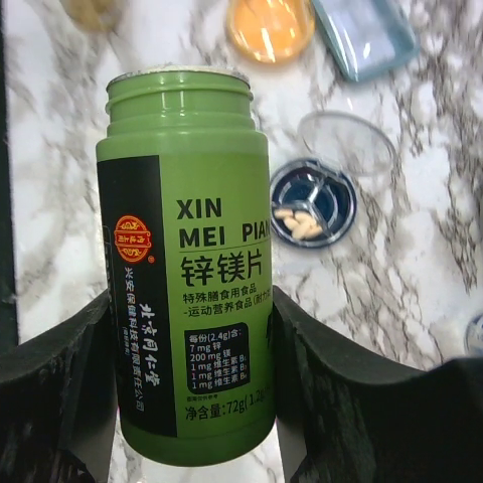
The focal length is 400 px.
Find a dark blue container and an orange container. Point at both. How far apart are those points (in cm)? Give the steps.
Dark blue container: pixel (312, 203), depth ≈ 32.6 cm
Orange container: pixel (270, 28), depth ≈ 34.0 cm
Gap across the image ≈ 15.7 cm
Depth gap = 34.0 − 32.6 = 1.4 cm
Distance = √(gap across the image² + depth gap²) = √(15.7² + 1.4²) = 15.8 cm
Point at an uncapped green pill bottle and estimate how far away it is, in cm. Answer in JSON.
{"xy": [185, 262], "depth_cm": 9.5}
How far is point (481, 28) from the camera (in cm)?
34.9
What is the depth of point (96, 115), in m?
0.347
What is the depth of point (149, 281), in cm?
9.7
